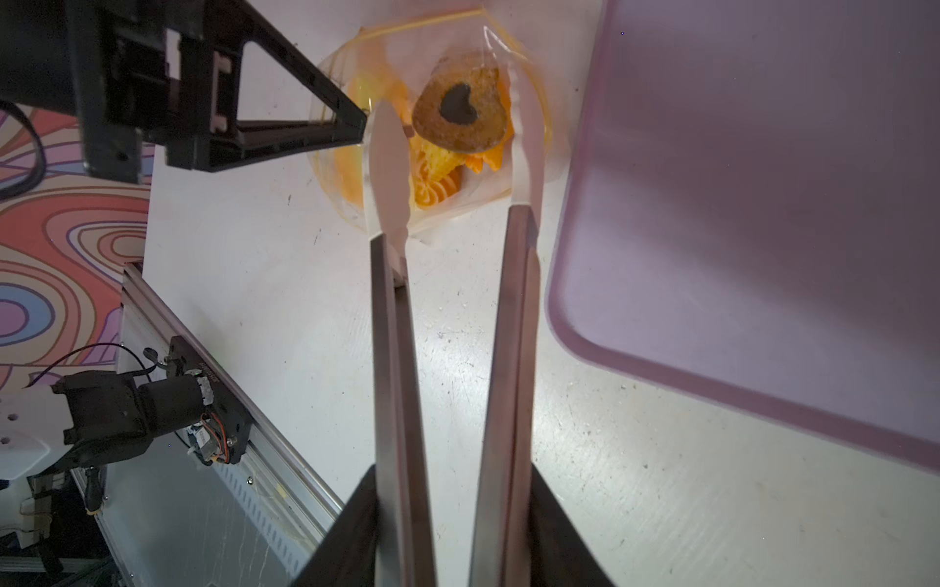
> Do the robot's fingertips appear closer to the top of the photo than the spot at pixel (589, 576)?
Yes.
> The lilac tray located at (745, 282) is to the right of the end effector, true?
Yes.
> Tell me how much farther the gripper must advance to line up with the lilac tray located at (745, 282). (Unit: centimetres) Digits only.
9.6
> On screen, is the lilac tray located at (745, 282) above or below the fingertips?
Above.
